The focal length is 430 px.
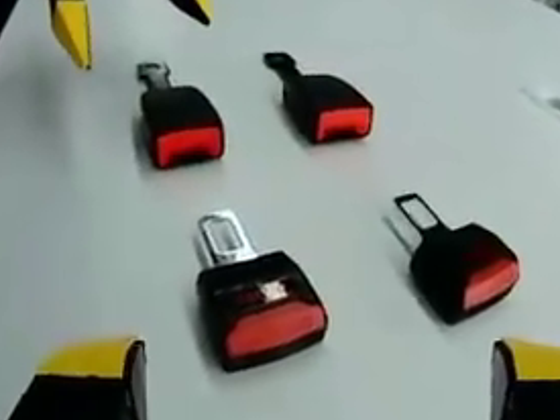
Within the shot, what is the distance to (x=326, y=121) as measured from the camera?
0.307 metres

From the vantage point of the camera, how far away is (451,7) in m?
0.699

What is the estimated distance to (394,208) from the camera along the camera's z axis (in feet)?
0.924

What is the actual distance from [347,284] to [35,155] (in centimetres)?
23.2

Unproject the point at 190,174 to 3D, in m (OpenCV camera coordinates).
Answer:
(-0.060, -0.023, 0.283)

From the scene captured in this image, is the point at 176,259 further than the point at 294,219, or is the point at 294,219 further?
the point at 294,219

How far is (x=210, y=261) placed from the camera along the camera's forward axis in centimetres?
23.0

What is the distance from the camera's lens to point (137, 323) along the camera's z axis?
7.75 inches

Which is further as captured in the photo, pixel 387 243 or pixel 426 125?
pixel 426 125

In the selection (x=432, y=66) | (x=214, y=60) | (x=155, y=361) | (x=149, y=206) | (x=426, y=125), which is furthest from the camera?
(x=432, y=66)

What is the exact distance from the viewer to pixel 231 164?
0.297 meters

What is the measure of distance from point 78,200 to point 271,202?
0.405 ft

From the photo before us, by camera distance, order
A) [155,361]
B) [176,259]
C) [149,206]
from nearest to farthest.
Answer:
[155,361] → [176,259] → [149,206]

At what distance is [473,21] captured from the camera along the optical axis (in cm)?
66.0

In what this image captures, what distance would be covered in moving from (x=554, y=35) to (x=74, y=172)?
0.931 m

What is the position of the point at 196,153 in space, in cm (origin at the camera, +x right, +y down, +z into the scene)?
(-5.5, -3.6, 27.9)

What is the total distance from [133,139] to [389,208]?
0.191 m

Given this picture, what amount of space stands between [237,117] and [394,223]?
0.153m

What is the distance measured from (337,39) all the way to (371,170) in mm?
255

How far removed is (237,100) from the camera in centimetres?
35.9

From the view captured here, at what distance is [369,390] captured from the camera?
0.606 ft

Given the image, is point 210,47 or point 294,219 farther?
point 210,47

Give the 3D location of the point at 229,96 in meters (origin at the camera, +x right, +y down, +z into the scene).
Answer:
(-0.045, -0.098, 0.364)
